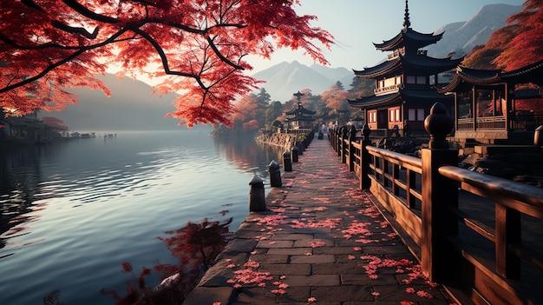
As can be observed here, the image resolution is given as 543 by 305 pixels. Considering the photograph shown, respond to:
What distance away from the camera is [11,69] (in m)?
8.60

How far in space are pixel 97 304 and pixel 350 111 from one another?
70890 millimetres

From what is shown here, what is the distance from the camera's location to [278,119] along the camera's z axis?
78.4 m

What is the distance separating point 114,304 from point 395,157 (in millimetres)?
6173

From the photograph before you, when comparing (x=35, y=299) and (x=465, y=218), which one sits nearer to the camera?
(x=465, y=218)

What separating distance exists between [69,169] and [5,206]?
14.1 metres

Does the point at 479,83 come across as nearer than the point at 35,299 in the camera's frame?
No

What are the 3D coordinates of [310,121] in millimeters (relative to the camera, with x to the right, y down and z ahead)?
(8609, -6812, 65125)

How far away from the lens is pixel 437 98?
32.1m

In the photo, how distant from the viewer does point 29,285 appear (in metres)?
6.94

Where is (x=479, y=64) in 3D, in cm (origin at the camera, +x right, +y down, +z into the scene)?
(2714, -1144, 3900)

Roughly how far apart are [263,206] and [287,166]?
7.05 metres

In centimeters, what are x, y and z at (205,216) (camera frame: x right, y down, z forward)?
(-276, 267, 1241)

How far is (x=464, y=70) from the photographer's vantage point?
20656 millimetres

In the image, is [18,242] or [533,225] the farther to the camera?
[18,242]

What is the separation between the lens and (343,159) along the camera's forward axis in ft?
53.0

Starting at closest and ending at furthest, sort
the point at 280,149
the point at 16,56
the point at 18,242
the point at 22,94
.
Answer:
the point at 16,56, the point at 18,242, the point at 22,94, the point at 280,149

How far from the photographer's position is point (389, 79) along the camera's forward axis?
120 feet

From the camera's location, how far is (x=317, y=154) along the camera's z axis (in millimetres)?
22391

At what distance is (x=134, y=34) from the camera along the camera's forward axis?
32.0ft

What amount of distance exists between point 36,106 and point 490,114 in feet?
137

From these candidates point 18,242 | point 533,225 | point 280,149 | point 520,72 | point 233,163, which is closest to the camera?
point 533,225

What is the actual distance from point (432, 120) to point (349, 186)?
676cm
